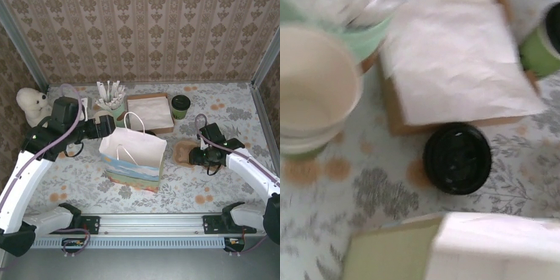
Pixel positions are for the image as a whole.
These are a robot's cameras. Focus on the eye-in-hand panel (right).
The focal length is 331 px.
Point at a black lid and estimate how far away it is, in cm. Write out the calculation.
Position in the image: (458, 158)
Edge pixels: (457, 123), (457, 194)
Apparent size = 194 - 123 = 71 px
Actual size ≈ 9.0 cm
Depth = focal length × actual size / apparent size = 331 × 9.0 / 71 = 42.0 cm
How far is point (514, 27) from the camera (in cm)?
56.5
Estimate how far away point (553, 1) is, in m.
0.623
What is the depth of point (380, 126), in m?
0.426
